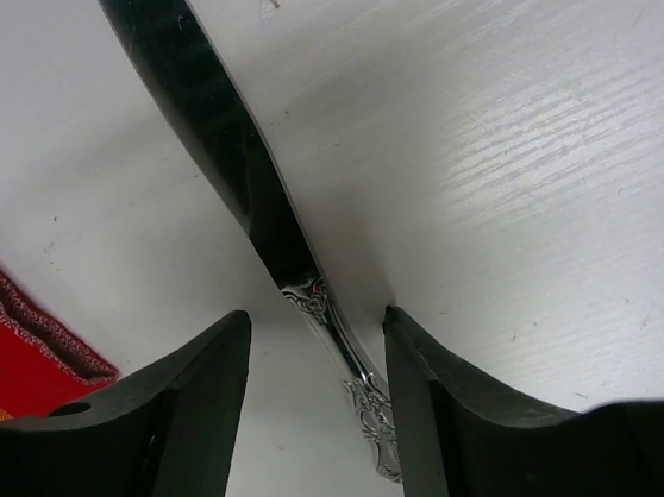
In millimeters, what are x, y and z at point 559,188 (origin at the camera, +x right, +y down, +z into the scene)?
(60, -16, 123)

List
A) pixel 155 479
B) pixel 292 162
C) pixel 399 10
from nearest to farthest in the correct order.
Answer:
1. pixel 155 479
2. pixel 399 10
3. pixel 292 162

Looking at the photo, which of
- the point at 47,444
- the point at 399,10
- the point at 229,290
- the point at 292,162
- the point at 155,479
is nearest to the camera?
the point at 47,444

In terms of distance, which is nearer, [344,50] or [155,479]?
[155,479]

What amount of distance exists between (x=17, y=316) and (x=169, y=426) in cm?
10.4

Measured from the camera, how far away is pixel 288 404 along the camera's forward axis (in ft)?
0.57

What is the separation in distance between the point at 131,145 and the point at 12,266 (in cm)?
6.2

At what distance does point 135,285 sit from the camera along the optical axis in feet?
0.49

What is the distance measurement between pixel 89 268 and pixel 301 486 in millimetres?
128

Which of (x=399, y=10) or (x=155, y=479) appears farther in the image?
(x=399, y=10)

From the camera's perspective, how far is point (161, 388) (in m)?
0.08

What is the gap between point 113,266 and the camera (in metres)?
0.14

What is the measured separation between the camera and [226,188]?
0.422ft

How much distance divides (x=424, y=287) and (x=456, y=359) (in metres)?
0.04

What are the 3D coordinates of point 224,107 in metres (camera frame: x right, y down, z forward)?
(-0.027, -0.035, 0.117)

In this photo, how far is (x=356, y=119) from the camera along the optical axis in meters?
0.12

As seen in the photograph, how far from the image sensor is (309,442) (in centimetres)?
18.5

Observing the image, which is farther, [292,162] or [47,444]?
[292,162]

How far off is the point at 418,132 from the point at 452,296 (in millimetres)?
53

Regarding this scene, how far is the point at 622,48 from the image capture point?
105 mm

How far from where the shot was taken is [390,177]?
12.4 cm

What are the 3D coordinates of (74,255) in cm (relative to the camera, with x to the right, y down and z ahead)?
(-7.9, 0.2, 14.4)

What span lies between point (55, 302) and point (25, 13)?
0.287 ft
